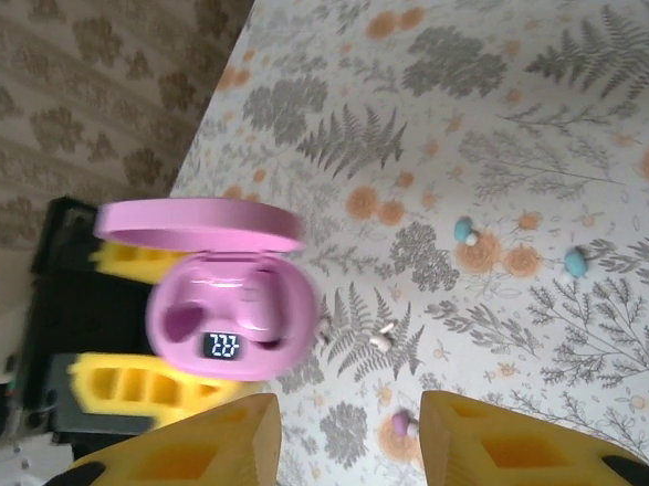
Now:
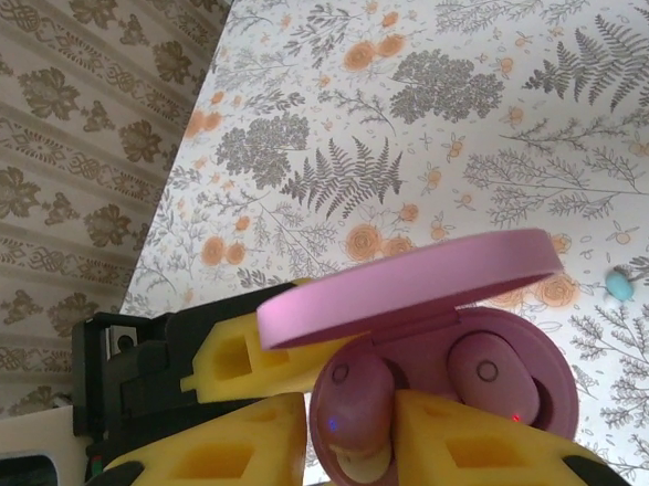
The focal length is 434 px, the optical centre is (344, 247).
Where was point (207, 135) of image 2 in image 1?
[236, 90]
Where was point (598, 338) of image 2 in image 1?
[550, 307]
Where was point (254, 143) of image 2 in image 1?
[277, 102]
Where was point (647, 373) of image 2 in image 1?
[585, 342]
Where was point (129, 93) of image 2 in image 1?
[169, 45]
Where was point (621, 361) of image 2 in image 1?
[566, 329]
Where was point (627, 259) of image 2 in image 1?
[588, 240]
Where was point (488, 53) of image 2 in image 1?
[497, 34]
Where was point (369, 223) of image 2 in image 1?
[369, 186]
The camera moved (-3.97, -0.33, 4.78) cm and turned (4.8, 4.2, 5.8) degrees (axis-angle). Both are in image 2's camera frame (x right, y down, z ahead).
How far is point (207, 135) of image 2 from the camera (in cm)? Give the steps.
Match in image 1: (236, 90)
Lens distortion: small
Corrected for the turn = (236, 90) rotated by (-4.8, -4.2, -5.8) degrees = (191, 140)
Parallax in x = 191 - 207 = -16 px
Pixels from centre = 191 - 344 = -153 px
Depth = (focal length · move right - pixels from centre · move ahead) / parallax = (434 · (-3.97) - (-153) · 4.78) / (-16) = (-1722.98 - (-731.34)) / (-16) = -991.64 / (-16) = 62.0 cm
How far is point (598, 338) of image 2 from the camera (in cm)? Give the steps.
Match in image 1: (550, 307)
Lens distortion: small
Corrected for the turn = (550, 307) rotated by (-4.8, -4.2, -5.8) degrees = (521, 323)
Parallax in x = 521 - 598 = -77 px
Pixels from centre = 521 - 344 = 177 px
Depth = (focal length · move right - pixels from centre · move ahead) / parallax = (434 · (-3.97) - 177 · 4.78) / (-77) = (-1722.98 - 846.06) / (-77) = -2569.04 / (-77) = 33.4 cm
